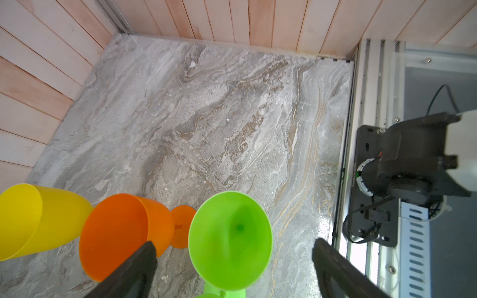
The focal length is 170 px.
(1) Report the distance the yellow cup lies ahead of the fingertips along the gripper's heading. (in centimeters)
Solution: About 8.6 cm
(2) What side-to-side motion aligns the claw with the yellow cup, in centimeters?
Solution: Left: 23.0 cm
